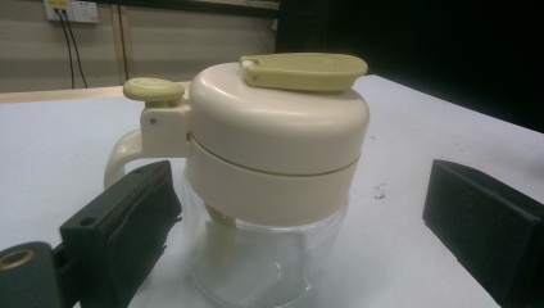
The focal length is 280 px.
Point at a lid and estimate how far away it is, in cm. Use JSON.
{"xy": [284, 131], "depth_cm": 9.4}
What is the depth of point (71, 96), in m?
0.392
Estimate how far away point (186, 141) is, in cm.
11.1
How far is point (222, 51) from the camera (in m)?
1.599
